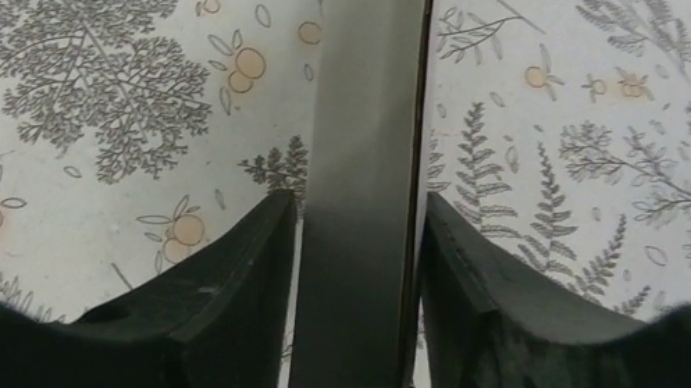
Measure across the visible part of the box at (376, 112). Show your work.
Actual size: about 2.5 cm
Edge pixels: (315, 108), (429, 117)
Apparent size = sqrt((429 - 315)^2 + (117 - 108)^2) = 114 px
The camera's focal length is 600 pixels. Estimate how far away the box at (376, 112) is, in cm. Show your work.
Distance = focal length * actual size / apparent size = 600 * 2.5 / 114 = 13.2 cm
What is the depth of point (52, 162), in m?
0.191
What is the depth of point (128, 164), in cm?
19.6
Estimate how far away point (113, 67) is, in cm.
20.0
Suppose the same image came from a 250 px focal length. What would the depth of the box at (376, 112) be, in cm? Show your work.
Distance = focal length * actual size / apparent size = 250 * 2.5 / 114 = 5.5 cm
